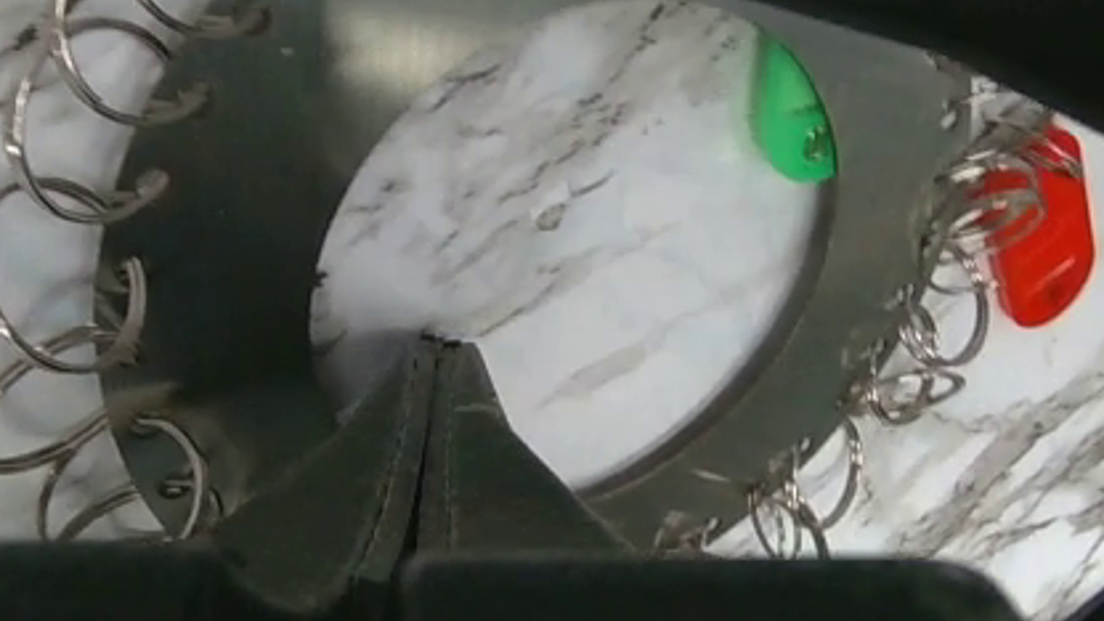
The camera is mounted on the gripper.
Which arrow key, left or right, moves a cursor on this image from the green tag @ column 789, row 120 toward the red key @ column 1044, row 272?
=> Right
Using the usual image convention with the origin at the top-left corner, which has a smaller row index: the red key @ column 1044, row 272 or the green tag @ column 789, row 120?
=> The green tag
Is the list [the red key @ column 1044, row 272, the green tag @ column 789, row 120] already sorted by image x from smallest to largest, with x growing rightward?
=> No
